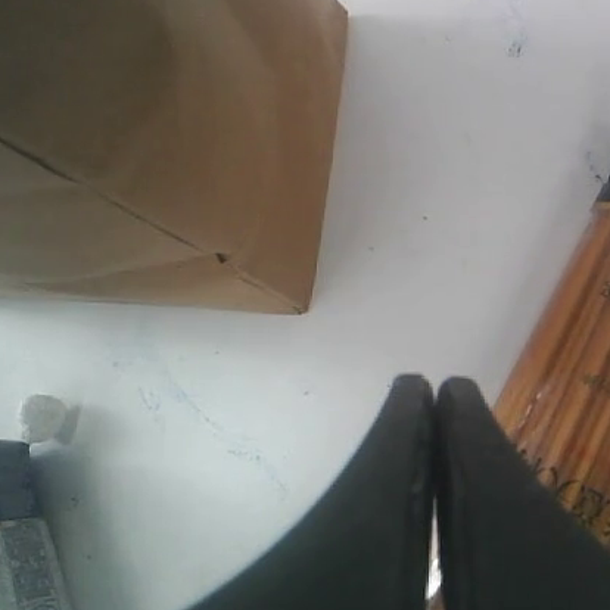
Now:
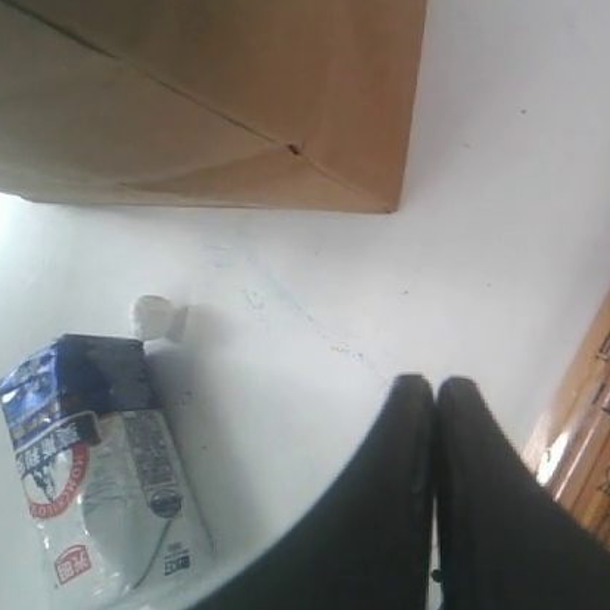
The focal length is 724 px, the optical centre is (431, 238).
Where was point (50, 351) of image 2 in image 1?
out of view
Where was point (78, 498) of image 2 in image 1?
out of view
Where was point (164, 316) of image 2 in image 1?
[54, 416]
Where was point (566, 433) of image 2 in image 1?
hidden
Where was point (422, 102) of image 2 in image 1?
[329, 206]
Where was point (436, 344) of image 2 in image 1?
[335, 446]
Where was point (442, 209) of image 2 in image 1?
[345, 311]
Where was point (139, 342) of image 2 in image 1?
[25, 445]
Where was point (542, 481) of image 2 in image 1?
[432, 588]
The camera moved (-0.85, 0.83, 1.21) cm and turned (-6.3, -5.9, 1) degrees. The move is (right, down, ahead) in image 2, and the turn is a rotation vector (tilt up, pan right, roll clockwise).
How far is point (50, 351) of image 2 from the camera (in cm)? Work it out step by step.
Same point in image 1: out of view, so can't triangulate
Estimated depth ≈ 28.3 cm
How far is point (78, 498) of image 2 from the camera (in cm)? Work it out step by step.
Same point in image 1: out of view, so can't triangulate
Estimated depth ≈ 26.2 cm
